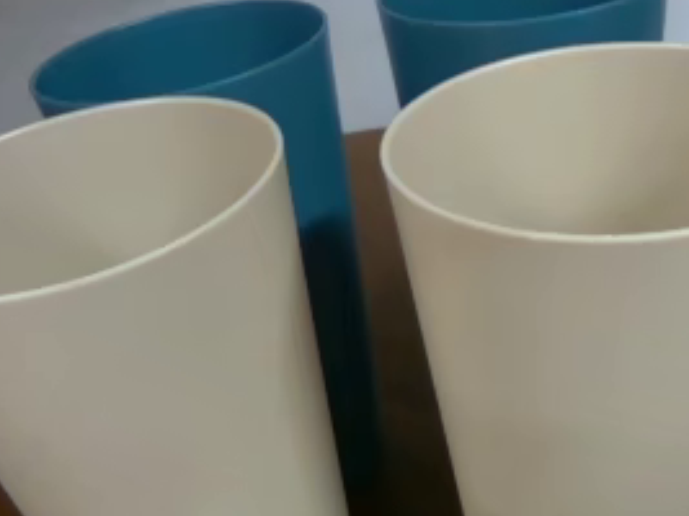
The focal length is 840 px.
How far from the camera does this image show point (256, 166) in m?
0.196

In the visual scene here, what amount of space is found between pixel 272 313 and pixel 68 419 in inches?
1.70

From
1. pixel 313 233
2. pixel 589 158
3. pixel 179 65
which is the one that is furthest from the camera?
pixel 179 65

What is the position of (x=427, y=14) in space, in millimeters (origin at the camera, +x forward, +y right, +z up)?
(286, 29, 82)

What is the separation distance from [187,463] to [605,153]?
0.397 ft

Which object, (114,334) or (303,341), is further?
(303,341)

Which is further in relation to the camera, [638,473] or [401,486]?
[401,486]

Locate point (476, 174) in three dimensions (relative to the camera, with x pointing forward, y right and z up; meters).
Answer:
(0.195, 0.031, 0.019)

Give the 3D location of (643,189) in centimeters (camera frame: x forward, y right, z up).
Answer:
(20.3, 7.4, 1.7)

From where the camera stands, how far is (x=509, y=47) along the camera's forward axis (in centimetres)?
22.6

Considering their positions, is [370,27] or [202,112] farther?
[370,27]

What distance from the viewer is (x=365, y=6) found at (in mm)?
537

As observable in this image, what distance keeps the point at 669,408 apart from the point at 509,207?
0.242 feet

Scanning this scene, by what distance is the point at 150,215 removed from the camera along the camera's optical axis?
226mm

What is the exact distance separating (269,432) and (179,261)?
0.049m

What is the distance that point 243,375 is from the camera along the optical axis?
0.556ft

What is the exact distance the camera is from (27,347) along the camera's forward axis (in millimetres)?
149

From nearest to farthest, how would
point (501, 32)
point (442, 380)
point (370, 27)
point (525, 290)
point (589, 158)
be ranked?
point (525, 290)
point (442, 380)
point (589, 158)
point (501, 32)
point (370, 27)

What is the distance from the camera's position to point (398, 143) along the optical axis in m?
0.170

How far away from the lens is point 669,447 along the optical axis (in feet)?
0.491

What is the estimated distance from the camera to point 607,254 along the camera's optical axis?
0.127 m

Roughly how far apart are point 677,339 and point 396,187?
0.181 feet
